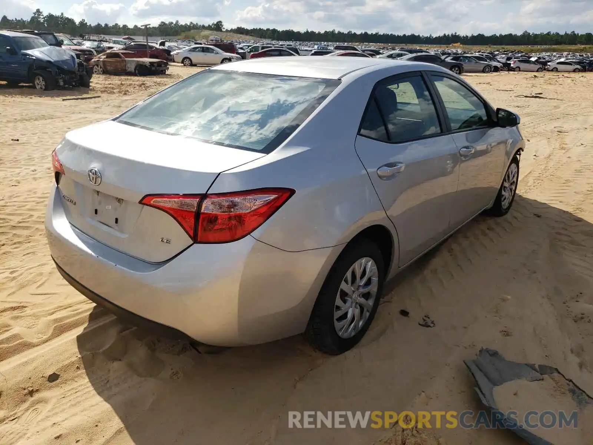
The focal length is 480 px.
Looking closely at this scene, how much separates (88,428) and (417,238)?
2.32 meters

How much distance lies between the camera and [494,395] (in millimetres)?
2609

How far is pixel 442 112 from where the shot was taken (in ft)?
12.2

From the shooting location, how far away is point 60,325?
10.5 ft

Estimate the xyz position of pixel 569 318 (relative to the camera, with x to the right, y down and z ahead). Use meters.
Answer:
(1.94, 0.68, 3.41)

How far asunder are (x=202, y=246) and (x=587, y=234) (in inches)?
172

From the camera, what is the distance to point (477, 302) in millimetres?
3621

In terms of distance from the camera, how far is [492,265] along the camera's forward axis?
4.22 metres

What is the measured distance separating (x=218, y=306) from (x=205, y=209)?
45 cm

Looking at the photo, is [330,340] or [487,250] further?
[487,250]

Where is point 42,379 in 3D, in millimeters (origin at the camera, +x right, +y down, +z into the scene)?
(-1437, 891, 2721)

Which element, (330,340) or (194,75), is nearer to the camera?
(330,340)

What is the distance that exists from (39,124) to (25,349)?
344 inches

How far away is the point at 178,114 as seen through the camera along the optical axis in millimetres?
2998

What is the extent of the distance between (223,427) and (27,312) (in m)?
1.80

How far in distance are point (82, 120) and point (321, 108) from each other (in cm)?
986

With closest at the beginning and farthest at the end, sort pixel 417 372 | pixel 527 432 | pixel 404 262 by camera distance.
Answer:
pixel 527 432 → pixel 417 372 → pixel 404 262

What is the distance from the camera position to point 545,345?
310cm

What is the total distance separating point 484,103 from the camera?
4.42 metres

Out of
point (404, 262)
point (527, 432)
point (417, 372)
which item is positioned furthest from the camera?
point (404, 262)

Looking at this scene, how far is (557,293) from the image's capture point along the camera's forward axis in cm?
374

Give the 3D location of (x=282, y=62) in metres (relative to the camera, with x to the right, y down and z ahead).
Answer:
(-0.11, -1.18, 3.54)
